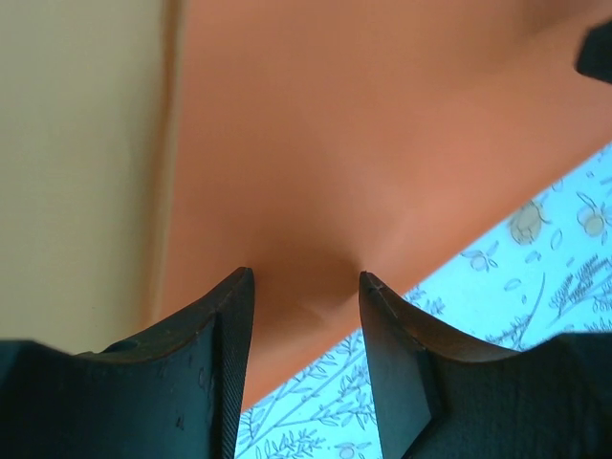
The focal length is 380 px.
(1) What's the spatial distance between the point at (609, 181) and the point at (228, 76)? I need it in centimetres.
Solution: I get 18.7 cm.
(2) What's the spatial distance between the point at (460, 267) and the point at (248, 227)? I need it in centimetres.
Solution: I get 10.3 cm.
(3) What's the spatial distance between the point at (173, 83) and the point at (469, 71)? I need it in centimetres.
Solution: I get 12.4 cm.
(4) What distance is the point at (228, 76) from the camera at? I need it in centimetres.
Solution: Around 14.7 cm.
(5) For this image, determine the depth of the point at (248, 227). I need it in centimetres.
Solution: About 16.0 cm.
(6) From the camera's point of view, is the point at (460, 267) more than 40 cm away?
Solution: No
